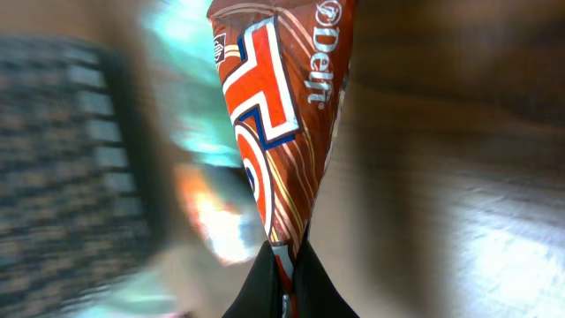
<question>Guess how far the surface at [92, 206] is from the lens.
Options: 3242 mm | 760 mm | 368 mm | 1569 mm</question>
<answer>368 mm</answer>
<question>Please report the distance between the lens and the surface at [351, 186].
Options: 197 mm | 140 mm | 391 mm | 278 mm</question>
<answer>140 mm</answer>
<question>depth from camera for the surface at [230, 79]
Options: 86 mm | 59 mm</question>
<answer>86 mm</answer>
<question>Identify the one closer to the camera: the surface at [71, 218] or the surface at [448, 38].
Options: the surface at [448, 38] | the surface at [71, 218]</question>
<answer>the surface at [448, 38]</answer>
